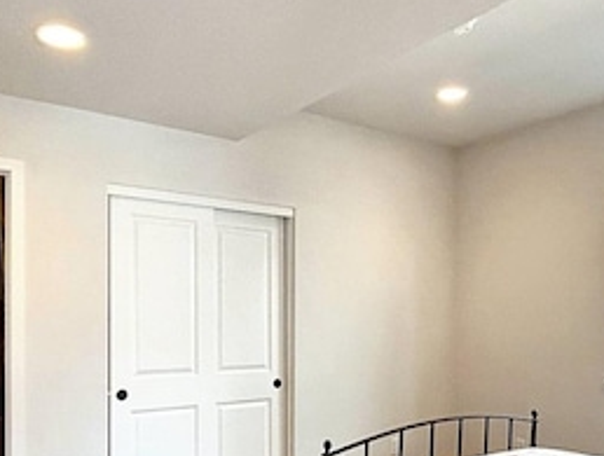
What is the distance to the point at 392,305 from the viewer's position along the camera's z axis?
15.0 ft

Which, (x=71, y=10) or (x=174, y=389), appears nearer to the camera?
(x=71, y=10)

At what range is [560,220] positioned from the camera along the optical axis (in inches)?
162

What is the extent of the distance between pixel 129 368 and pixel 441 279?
2.35 metres

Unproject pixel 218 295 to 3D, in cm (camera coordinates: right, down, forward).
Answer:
(-48, 43, 398)

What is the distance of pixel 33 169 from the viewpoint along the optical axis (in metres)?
3.42

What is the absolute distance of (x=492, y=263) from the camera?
4.58 meters

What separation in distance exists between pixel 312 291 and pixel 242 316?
0.49m

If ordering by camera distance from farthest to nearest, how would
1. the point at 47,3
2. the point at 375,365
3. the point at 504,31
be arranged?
the point at 375,365, the point at 504,31, the point at 47,3

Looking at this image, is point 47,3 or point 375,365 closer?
point 47,3

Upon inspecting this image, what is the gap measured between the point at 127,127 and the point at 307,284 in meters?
1.38

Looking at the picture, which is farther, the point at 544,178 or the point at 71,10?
the point at 544,178

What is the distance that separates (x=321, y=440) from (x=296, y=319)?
817 mm

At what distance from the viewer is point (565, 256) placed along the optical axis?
4.05 metres

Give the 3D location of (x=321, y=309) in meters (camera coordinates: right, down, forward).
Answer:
(0.14, 0.55, 4.25)

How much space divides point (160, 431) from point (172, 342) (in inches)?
19.8

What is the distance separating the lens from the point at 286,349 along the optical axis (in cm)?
413

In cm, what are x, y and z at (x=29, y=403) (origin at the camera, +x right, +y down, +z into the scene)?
(-131, 87, 324)

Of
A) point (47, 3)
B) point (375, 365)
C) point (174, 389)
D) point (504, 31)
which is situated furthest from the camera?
point (375, 365)

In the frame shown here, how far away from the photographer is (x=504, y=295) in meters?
4.44

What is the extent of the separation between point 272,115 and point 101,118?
0.88 meters

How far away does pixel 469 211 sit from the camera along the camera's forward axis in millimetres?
4846

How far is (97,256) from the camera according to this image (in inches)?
140
